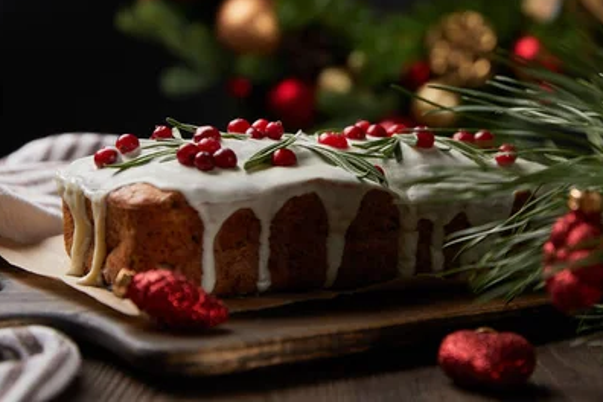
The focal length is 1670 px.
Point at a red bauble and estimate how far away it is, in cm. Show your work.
Location: (175, 300)
Endpoints: (130, 283), (227, 319)
Apparent size = √((227 - 130)² + (319 - 283)²) = 103 px
Actual size ≈ 4.3 cm
Depth = focal length × actual size / apparent size = 1670 × 4.3 / 103 = 69.7 cm
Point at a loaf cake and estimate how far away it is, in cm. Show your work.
Location: (273, 206)
Endpoints: (67, 215), (524, 197)
Apparent size = √((524 - 67)² + (215 - 197)²) = 457 px
Actual size ≈ 21.6 cm
Depth = focal length × actual size / apparent size = 1670 × 21.6 / 457 = 78.9 cm
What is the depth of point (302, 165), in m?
0.787
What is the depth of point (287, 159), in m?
0.784
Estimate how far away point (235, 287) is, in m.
0.779
